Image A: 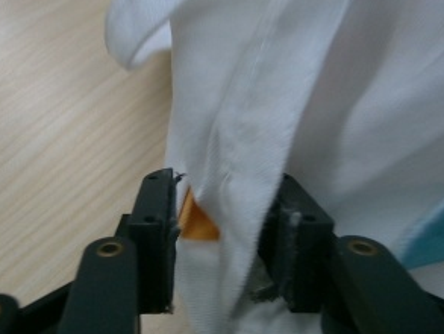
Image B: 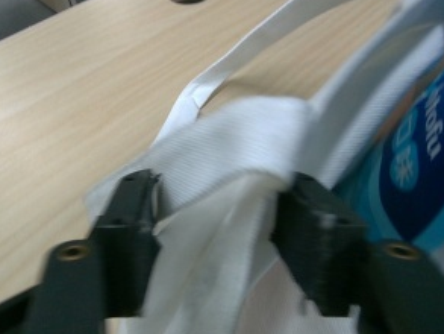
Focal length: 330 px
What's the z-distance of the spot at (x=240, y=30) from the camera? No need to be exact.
Approx. 35 cm.

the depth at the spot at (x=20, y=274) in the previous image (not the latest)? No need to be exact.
Approx. 14 cm.

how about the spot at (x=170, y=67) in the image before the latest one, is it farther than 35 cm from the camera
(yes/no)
No.

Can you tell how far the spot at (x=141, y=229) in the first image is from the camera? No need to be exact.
Approx. 7 cm.

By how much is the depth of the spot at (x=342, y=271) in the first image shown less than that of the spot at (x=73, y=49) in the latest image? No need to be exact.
26 cm.

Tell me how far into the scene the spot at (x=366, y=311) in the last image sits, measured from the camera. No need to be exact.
Approx. 7 cm.

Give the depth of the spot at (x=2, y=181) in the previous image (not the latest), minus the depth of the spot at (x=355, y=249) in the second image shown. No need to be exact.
10 cm.

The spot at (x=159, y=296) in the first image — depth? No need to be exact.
Approx. 8 cm.

